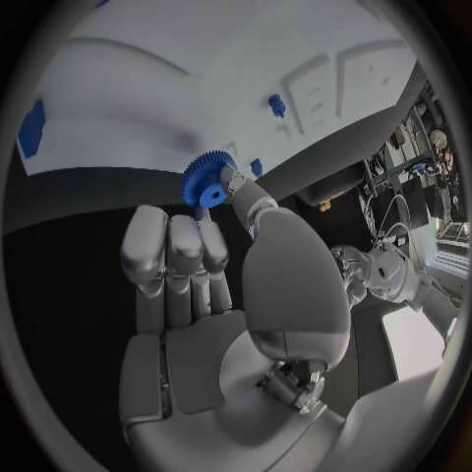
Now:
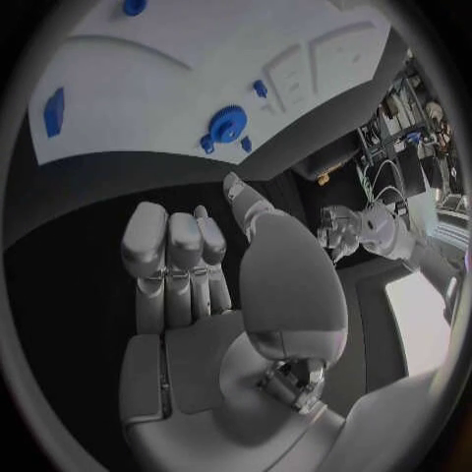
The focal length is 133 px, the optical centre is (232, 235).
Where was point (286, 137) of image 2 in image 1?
[297, 163]
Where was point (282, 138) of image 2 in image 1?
[293, 164]
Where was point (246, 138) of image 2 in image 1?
[256, 160]
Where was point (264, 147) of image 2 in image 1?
[274, 172]
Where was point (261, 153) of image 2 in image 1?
[270, 178]
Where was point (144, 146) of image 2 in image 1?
[133, 159]
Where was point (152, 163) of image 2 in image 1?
[145, 179]
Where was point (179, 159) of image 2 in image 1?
[177, 178]
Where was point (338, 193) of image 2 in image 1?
[340, 219]
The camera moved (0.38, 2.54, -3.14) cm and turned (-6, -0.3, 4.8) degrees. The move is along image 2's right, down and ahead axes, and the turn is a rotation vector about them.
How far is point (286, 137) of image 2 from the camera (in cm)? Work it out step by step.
Match in image 1: (297, 163)
Lens distortion: too large to triangulate
Depth ≈ 30.3 cm
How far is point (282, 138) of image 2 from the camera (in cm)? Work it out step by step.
Match in image 1: (293, 164)
Lens distortion: too large to triangulate
Depth ≈ 30.4 cm
